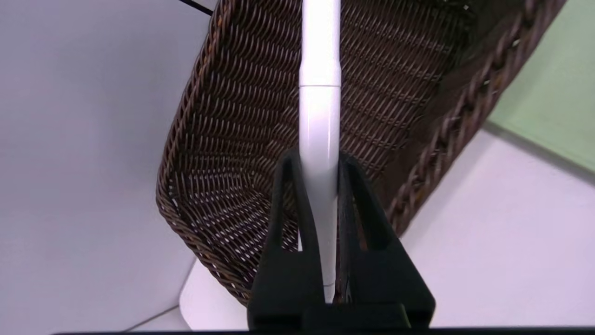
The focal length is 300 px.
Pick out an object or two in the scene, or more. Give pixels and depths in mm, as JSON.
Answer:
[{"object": "dark brown basket", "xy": [223, 139], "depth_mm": 292}, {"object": "white marker", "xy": [320, 93], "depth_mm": 146}]

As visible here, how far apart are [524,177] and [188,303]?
0.442 m

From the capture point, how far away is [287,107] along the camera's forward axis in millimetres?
317

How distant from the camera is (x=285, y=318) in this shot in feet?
0.275

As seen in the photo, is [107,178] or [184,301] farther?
[184,301]

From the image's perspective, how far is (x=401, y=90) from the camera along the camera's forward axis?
254 millimetres

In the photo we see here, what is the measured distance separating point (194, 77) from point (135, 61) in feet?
0.142

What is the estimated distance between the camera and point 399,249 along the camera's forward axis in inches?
4.04

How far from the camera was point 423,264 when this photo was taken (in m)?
0.260

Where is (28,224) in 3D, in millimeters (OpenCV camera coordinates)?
(-215, 44, 238)

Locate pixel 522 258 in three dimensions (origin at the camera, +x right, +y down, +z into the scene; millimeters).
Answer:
(168, 66, 221)

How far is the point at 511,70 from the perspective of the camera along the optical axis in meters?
0.138

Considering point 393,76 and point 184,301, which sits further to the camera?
point 184,301

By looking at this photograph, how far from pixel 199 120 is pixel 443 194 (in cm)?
21.7

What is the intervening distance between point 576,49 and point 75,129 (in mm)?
360

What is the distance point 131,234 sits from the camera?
31.8cm

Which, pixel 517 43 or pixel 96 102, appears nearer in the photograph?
pixel 517 43

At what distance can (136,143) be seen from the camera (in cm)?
26.2
